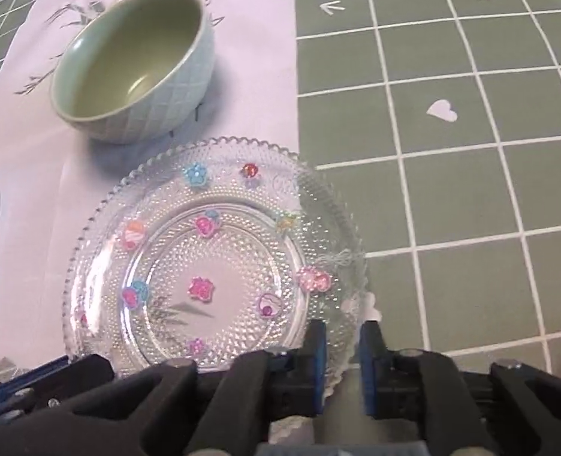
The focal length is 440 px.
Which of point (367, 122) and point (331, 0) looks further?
point (331, 0)

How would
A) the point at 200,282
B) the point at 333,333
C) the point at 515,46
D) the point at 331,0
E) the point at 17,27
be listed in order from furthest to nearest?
the point at 17,27, the point at 331,0, the point at 515,46, the point at 200,282, the point at 333,333

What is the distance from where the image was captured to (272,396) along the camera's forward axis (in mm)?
90

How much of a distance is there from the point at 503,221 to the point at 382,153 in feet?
0.22

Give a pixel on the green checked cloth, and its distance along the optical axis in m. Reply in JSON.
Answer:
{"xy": [500, 59], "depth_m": 0.216}

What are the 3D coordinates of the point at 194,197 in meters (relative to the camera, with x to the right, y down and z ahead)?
(-0.039, -0.014, 0.199)

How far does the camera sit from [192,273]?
7.47 inches

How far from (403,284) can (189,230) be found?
0.314 ft

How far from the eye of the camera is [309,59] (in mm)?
248

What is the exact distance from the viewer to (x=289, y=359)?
0.338 ft

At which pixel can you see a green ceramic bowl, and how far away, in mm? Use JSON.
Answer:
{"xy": [133, 59], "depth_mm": 260}

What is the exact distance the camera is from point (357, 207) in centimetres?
20.4

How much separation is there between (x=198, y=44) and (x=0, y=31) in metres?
0.37

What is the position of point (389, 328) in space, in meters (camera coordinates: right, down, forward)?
(0.044, 0.042, 0.178)

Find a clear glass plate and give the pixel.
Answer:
[206,275]

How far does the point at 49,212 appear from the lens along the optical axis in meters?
0.26

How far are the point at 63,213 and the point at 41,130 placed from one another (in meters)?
0.09

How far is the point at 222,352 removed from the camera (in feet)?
0.57

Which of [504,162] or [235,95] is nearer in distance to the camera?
[504,162]

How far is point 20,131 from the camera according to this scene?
0.30 metres
